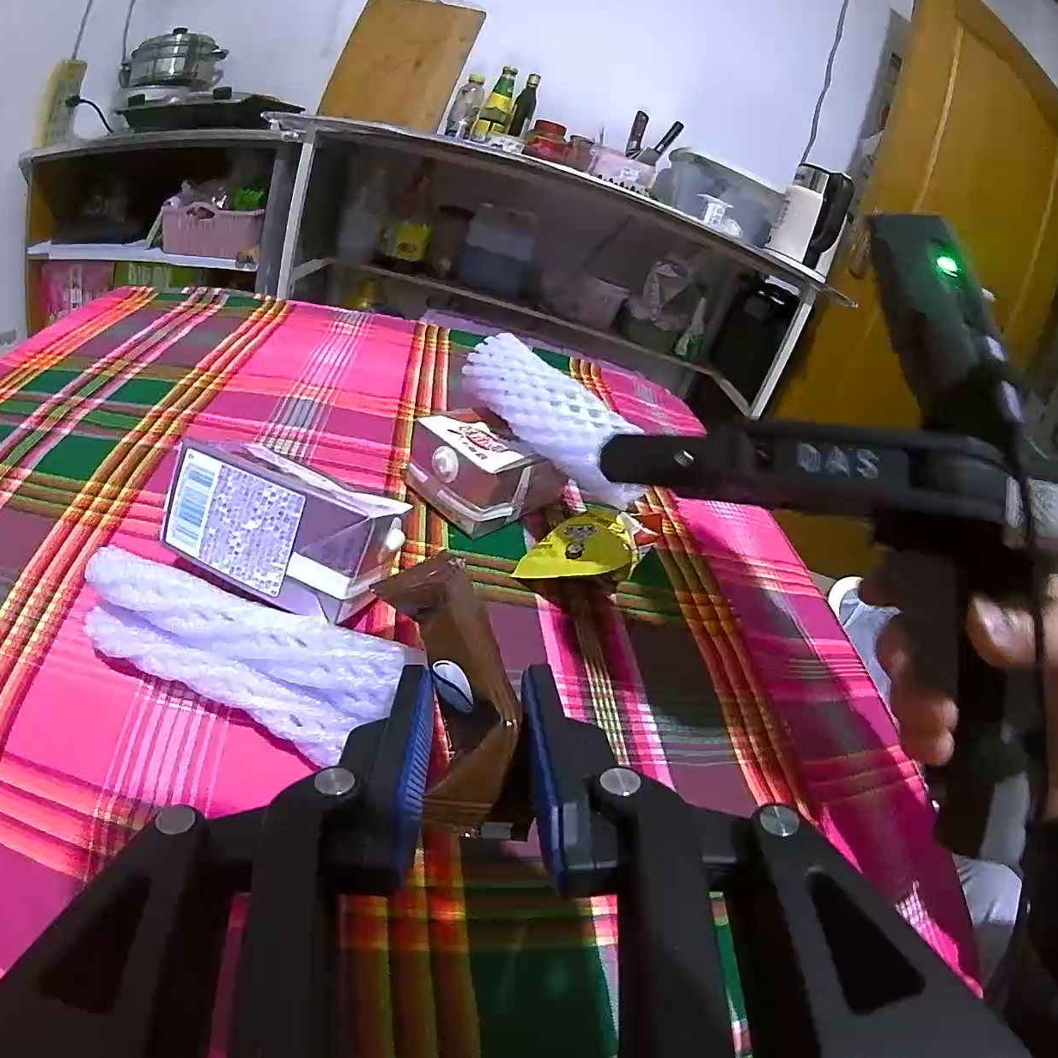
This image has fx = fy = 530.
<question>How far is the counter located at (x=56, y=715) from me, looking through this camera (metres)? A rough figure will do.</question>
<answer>0.12 metres from the camera.</answer>
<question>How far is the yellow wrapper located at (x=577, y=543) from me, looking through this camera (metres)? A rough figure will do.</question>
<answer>0.22 metres from the camera.</answer>
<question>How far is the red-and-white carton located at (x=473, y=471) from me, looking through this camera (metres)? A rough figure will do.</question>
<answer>0.22 metres from the camera.</answer>
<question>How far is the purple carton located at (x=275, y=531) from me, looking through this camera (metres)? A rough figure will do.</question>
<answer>0.15 metres from the camera.</answer>
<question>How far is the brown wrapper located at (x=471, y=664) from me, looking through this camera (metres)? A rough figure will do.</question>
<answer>0.12 metres from the camera.</answer>
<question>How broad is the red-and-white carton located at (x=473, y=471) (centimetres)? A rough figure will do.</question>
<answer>I'd put it at 5 centimetres.</answer>
